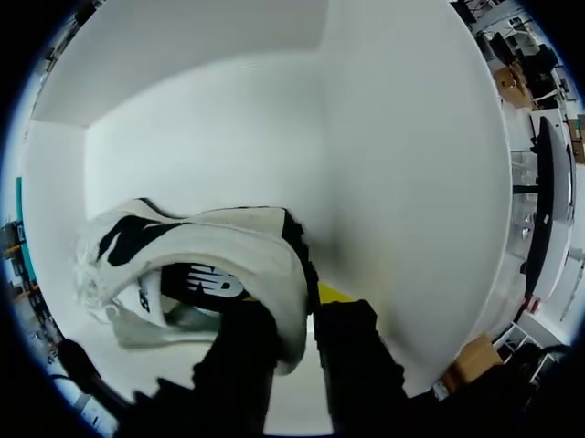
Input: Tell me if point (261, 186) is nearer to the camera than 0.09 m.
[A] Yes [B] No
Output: B
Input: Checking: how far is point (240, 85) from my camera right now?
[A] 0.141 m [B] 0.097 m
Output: A
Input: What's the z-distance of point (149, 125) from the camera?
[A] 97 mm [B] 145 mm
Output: B
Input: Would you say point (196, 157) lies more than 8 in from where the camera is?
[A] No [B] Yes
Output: A
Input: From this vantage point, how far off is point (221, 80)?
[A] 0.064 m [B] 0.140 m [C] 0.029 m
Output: B
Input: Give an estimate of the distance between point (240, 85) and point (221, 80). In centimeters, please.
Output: 2.2 cm.
